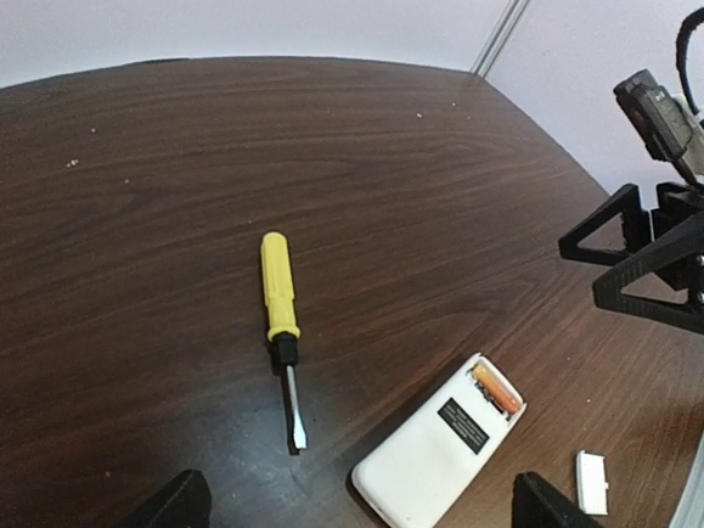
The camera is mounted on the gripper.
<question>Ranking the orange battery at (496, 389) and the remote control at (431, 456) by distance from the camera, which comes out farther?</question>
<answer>I think the orange battery.</answer>
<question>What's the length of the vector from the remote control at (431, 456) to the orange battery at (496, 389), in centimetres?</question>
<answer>Best guess: 7.8 cm.</answer>
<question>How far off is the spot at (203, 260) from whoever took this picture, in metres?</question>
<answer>I'd estimate 0.264 m.</answer>
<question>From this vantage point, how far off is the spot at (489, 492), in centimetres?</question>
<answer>It's roughly 22.2 cm from the lens.</answer>
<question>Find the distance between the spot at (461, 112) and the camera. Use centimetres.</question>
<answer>I'd say 58.6 cm.</answer>
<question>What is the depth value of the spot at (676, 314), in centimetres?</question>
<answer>About 16.9 cm.</answer>
